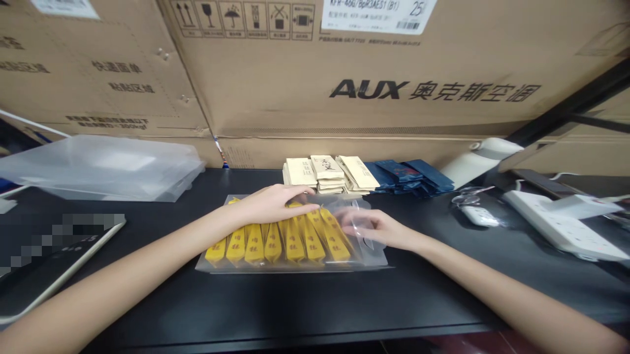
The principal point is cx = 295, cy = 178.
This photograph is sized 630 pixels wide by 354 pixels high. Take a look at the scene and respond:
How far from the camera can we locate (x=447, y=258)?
215 millimetres

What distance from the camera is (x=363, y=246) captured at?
8.61 inches

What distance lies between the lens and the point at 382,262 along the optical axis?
8.14 inches

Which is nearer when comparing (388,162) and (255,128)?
(255,128)

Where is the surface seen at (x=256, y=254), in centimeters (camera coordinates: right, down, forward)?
(-5.1, 13.3, 20.4)

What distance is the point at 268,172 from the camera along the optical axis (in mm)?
479

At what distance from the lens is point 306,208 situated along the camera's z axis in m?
0.246

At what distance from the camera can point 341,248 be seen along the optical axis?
0.216 meters

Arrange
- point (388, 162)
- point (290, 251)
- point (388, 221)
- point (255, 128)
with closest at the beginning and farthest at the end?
point (290, 251) → point (388, 221) → point (255, 128) → point (388, 162)

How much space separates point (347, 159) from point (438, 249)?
258 millimetres

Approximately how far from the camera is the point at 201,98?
11.04 inches

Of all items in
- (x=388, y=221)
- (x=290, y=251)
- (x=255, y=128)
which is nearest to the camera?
(x=290, y=251)

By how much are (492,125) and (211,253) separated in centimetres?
68.0

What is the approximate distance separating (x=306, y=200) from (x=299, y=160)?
0.462 feet

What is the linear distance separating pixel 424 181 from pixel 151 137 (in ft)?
2.083

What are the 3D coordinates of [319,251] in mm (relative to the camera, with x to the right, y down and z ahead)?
(34, 133, 211)

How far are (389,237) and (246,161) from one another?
0.379 metres

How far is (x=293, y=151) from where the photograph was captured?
1.325 ft

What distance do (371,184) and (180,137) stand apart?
0.448 meters

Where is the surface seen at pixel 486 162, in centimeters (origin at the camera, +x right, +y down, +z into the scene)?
(43.3, -4.6, 34.9)

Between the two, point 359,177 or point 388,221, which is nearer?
point 388,221

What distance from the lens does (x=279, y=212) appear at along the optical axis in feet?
0.755

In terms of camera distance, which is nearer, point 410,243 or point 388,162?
point 410,243
